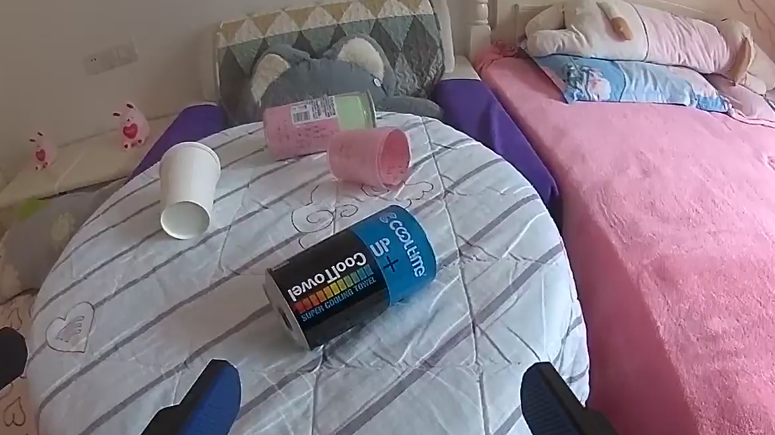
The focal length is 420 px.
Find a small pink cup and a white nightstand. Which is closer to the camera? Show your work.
Small pink cup: pixel (373, 156), depth ≈ 40.1 cm
White nightstand: pixel (96, 159), depth ≈ 121.3 cm
Compare the depths: 40.1 < 121.3
Answer: small pink cup
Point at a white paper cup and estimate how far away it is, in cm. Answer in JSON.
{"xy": [189, 165], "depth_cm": 40.1}
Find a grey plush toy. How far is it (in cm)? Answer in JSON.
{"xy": [286, 75], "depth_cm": 100.8}
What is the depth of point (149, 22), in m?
1.131
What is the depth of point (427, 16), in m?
1.065
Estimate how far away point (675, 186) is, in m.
0.648
